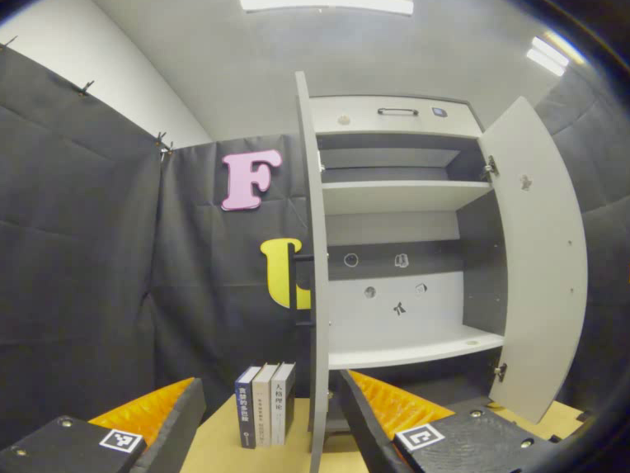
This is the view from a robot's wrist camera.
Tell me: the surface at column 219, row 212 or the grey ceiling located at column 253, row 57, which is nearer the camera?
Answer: surface at column 219, row 212
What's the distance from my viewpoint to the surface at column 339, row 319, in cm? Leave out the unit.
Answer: 84.2
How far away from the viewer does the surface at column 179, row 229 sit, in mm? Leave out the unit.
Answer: 1061
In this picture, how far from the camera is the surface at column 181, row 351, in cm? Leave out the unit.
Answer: 95.4
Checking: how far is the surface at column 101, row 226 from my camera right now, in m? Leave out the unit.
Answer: 0.721
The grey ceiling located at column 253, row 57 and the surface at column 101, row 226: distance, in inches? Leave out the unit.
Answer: 74.3
